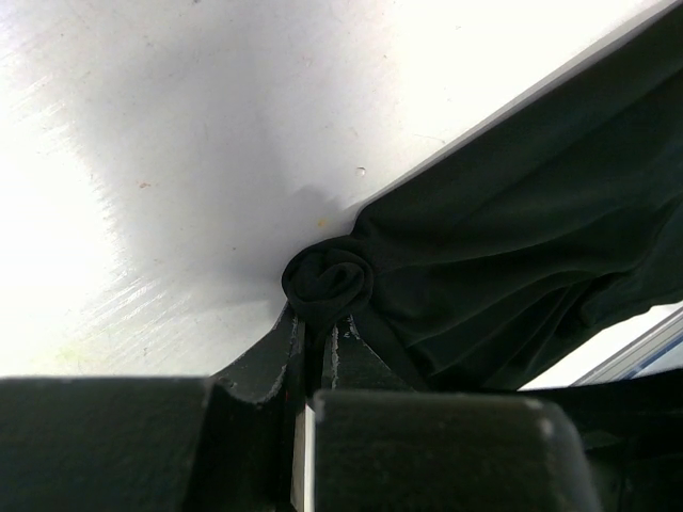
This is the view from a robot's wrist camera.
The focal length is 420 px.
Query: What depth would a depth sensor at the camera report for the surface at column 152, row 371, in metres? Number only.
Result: 0.150
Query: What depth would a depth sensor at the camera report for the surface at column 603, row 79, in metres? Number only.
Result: 0.150
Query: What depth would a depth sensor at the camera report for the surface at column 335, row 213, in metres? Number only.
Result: 0.142
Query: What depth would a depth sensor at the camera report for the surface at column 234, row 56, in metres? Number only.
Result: 0.100
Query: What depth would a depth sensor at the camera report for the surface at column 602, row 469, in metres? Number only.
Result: 0.198
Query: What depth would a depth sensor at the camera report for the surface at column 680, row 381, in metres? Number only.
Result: 0.169
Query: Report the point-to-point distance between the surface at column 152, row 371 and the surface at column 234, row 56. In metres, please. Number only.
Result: 0.111
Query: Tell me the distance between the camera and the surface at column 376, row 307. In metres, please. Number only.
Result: 0.168
